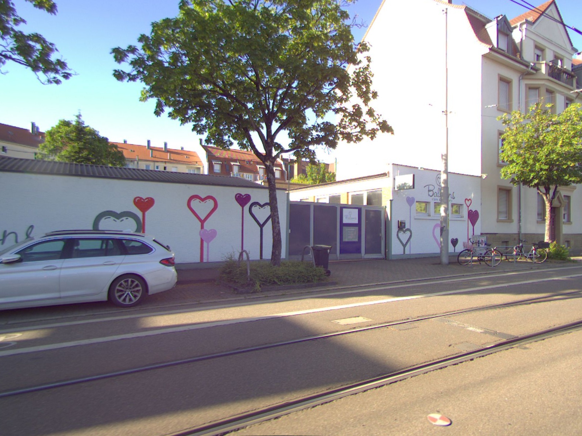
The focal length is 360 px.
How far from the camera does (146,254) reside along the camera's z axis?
7.49 metres

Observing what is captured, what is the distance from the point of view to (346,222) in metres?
15.4

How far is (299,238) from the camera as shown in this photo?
14197 millimetres

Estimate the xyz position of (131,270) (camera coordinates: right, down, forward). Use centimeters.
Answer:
(-324, 103, 722)

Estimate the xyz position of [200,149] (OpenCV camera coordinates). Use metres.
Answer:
(-18.64, -13.68, 73.49)

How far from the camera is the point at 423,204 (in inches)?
712

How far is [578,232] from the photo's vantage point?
88.4 feet

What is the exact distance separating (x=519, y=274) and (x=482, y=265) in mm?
2898

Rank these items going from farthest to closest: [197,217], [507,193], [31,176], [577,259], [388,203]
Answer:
[507,193] > [577,259] > [388,203] > [197,217] > [31,176]

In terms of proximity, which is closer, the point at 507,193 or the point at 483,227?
the point at 483,227

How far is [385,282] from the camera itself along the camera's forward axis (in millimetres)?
10259

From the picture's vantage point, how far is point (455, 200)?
19.2 meters

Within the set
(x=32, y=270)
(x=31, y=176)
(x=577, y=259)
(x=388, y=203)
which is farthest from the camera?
(x=577, y=259)

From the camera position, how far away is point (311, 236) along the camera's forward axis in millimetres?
14468

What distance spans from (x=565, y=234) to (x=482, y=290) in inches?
860

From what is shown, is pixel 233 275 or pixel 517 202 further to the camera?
pixel 517 202

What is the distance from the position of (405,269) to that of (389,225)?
152 inches

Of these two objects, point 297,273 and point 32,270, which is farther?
point 297,273

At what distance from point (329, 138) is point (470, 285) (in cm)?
543

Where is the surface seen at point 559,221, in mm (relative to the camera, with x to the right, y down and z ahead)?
(18316, 232, 24850)

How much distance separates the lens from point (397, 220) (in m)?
16.7

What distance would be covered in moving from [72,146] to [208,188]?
1510 inches

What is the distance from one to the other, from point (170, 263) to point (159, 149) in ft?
229
